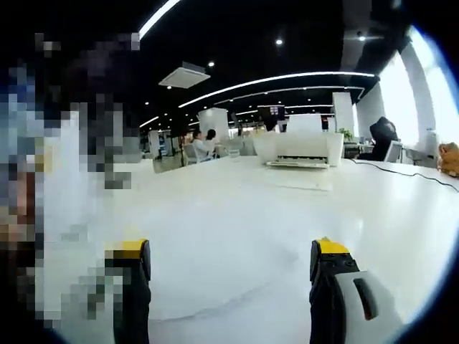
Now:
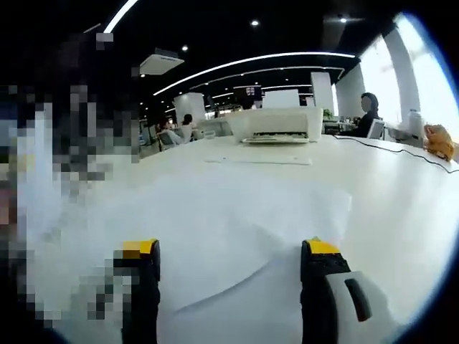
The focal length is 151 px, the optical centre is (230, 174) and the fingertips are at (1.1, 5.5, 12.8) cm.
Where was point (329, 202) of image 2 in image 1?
[344, 226]
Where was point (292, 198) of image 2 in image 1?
[309, 223]
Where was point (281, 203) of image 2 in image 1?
[298, 227]
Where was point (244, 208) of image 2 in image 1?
[264, 229]
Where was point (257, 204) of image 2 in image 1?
[275, 226]
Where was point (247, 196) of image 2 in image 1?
[268, 219]
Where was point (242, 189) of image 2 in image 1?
[263, 212]
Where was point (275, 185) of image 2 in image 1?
[294, 210]
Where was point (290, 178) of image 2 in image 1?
[309, 204]
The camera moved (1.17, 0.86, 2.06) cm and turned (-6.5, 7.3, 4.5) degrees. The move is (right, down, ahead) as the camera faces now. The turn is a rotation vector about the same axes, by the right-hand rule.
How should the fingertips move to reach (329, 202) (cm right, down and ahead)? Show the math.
Match in image 1: (344, 226)
Lens distortion: too large to triangulate
Depth by eye ≈ 16.6 cm
Right of the camera ≈ 13.1 cm
Down from the camera ≈ 3.7 cm
Offset = (right, down, depth) - fingertips = (13.1, 3.7, 16.6) - (1.1, 5.5, 12.8) = (12.0, -1.8, 3.8) cm
Between the fingers? no
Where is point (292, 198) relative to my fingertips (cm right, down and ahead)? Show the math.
Match in image 1: (309, 223)
Lens distortion: too large to triangulate
Depth by eye ≈ 19.1 cm
Right of the camera ≈ 8.5 cm
Down from the camera ≈ 3.3 cm
Offset = (right, down, depth) - fingertips = (8.5, 3.3, 19.1) - (1.1, 5.5, 12.8) = (7.4, -2.2, 6.3) cm
Between the fingers? no
